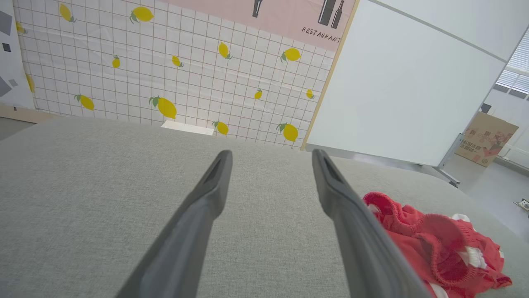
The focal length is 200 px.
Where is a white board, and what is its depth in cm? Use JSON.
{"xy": [412, 80], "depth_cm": 106.9}
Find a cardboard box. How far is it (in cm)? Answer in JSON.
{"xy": [484, 141], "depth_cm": 203.9}
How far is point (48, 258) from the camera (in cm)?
17.2
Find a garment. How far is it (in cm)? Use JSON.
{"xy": [454, 257], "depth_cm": 21.7}
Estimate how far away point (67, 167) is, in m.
0.27
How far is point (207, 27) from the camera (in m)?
0.77
